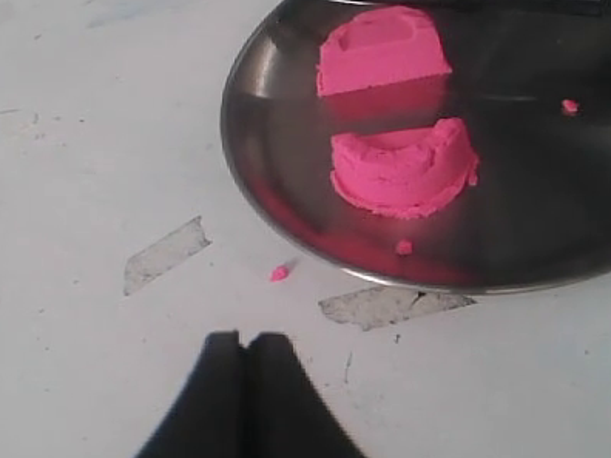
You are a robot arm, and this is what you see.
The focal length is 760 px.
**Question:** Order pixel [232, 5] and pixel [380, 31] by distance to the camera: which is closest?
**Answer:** pixel [380, 31]

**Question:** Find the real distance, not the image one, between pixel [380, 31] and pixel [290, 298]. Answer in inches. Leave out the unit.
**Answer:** 6.1

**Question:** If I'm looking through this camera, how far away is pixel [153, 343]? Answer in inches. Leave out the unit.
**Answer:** 14.0

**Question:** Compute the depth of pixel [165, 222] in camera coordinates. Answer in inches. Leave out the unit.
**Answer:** 15.7

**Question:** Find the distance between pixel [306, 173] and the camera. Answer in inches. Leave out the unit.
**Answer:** 15.5

